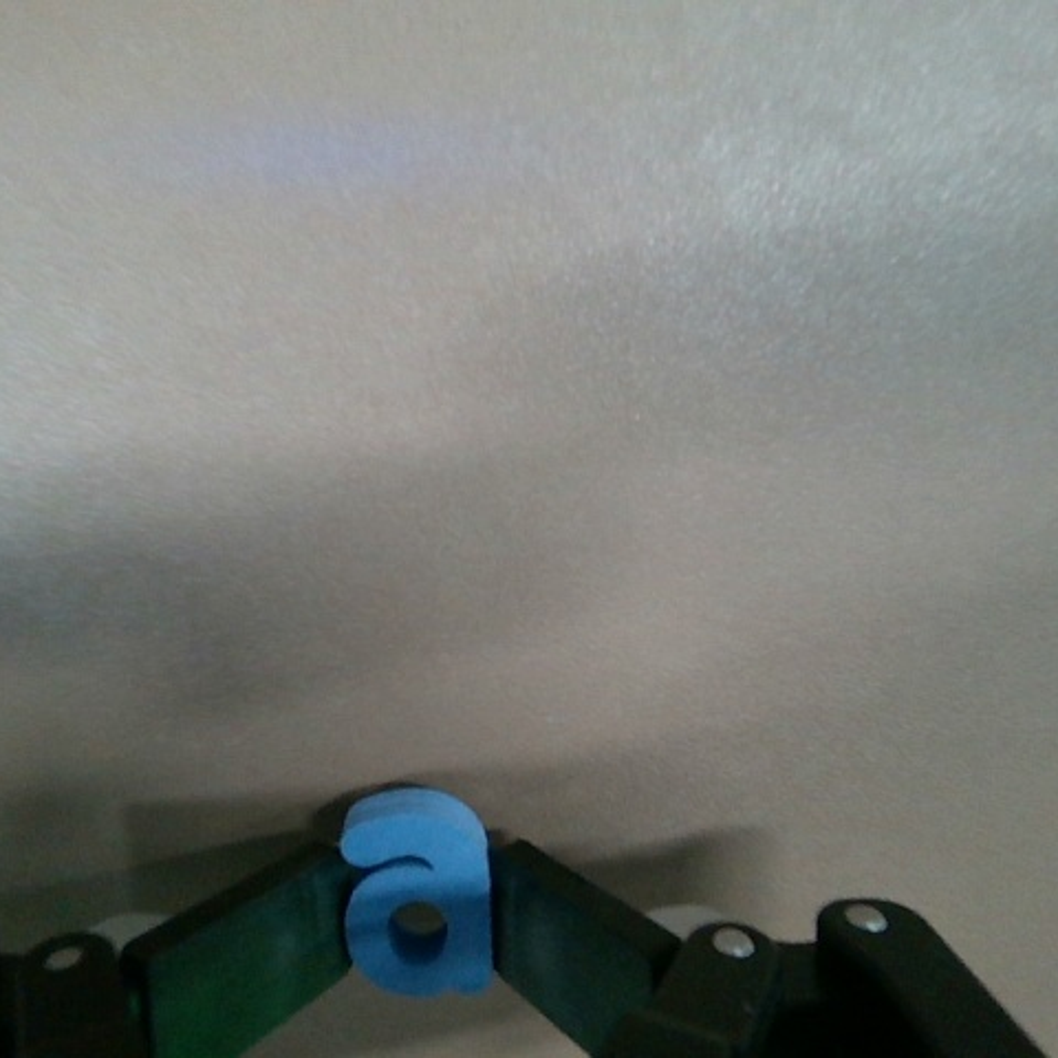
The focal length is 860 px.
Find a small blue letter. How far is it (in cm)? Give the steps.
Location: (419, 838)
Opposite edges: (412, 787), (422, 994)
Apparent size = √((422 − 412)² + (994 − 787)²) = 207 px
Physical size ≈ 3.3 cm
Depth = focal length × physical size / apparent size = 860 × 3.3 / 207 = 13.7 cm
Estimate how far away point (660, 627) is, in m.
0.141
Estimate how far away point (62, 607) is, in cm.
14.1
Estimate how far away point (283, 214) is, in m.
0.129
